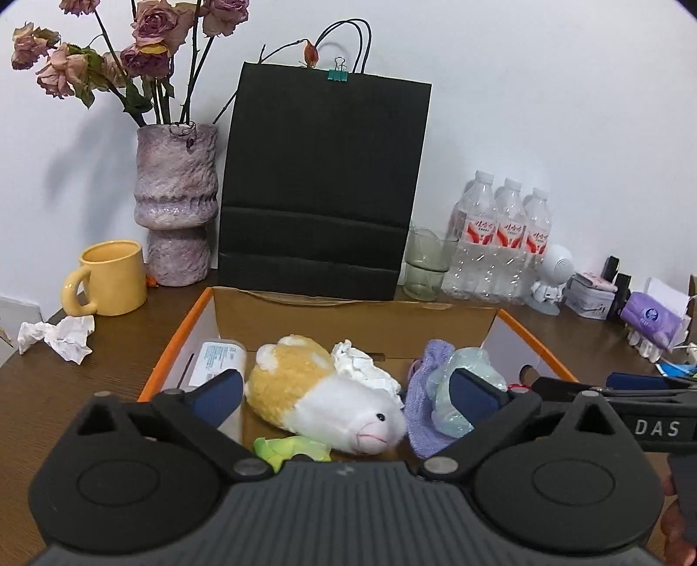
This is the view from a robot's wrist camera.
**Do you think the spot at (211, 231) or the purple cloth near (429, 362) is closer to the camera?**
the purple cloth near (429, 362)

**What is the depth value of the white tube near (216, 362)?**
around 20.6 cm

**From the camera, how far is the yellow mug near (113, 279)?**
around 33.0 cm

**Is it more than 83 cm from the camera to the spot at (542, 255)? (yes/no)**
no

